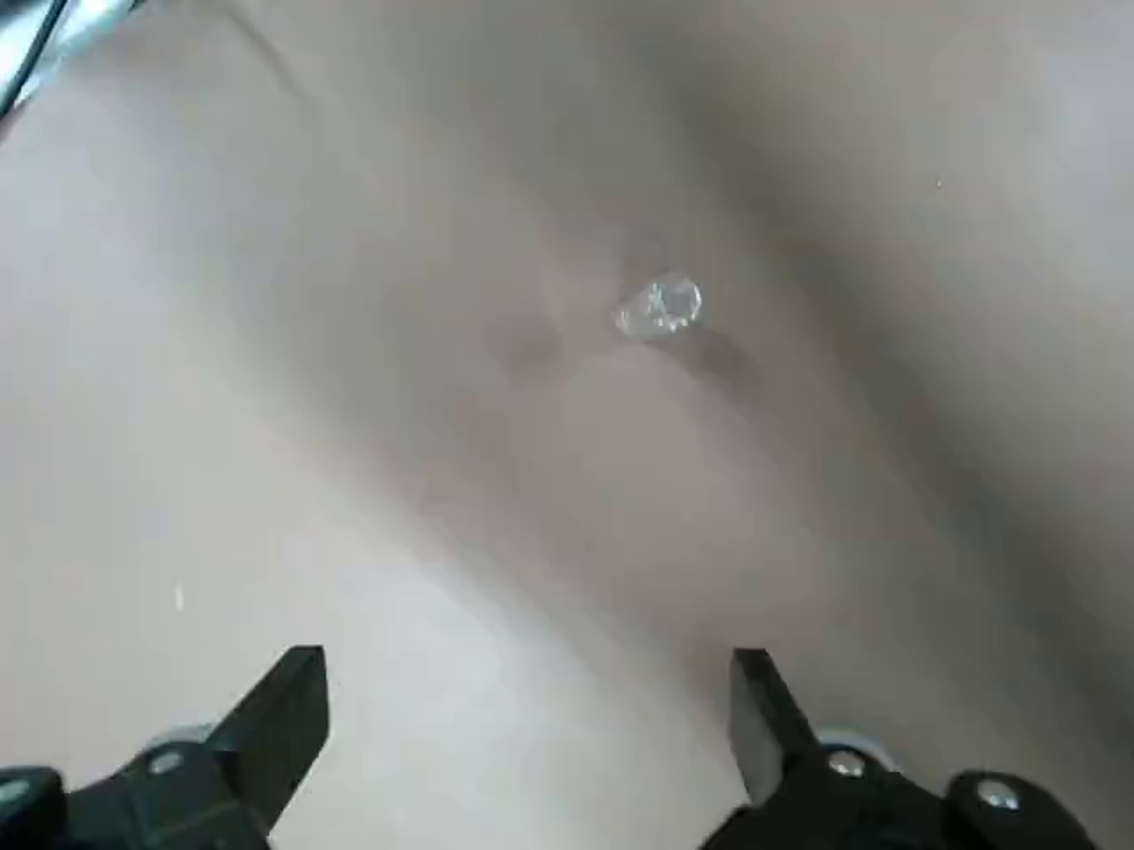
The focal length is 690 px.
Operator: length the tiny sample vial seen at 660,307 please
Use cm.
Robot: 5.5 centimetres
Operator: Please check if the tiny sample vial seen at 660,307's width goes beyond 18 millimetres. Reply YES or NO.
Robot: YES
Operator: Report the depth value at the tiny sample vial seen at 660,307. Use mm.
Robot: 403 millimetres
